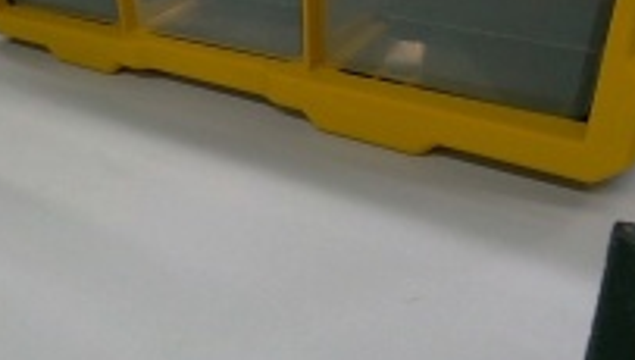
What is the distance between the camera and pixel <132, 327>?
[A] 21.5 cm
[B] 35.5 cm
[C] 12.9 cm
A
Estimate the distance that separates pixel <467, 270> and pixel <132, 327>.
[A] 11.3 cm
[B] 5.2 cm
A
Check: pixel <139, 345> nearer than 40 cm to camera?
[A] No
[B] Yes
B
